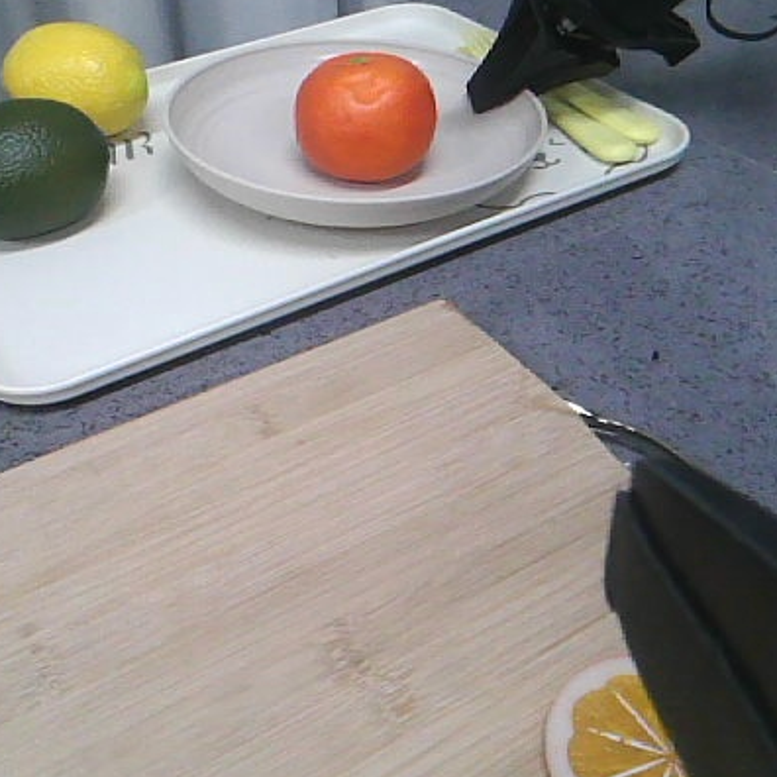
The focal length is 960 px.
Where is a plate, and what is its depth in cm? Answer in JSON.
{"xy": [232, 110], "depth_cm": 56.8}
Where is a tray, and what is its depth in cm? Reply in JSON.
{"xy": [175, 267], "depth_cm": 45.1}
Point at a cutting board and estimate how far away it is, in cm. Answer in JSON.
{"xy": [301, 591], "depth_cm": 28.8}
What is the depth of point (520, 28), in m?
0.501
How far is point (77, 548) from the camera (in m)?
0.306
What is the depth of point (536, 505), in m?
0.307
